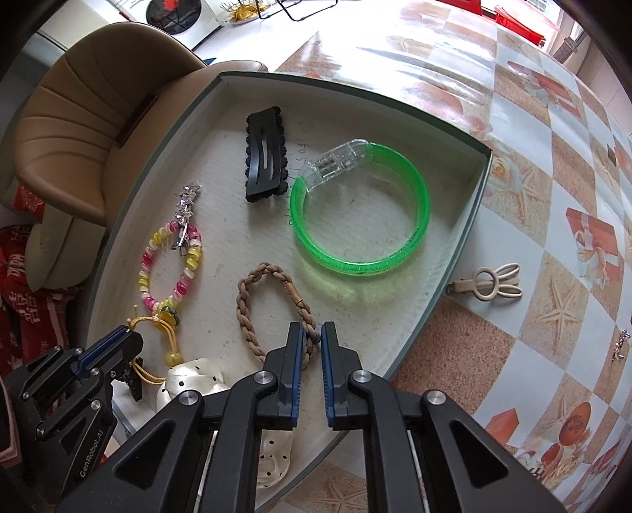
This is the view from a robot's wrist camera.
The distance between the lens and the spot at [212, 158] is 165mm.
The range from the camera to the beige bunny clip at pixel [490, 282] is 110mm.
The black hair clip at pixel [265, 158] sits 143mm from the camera.
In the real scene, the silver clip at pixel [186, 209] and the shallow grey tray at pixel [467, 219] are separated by 173mm, point to point.
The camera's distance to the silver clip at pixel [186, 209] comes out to 154mm.
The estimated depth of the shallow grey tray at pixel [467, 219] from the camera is 92mm.
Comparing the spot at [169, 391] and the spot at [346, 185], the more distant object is the spot at [346, 185].
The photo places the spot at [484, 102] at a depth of 123mm.
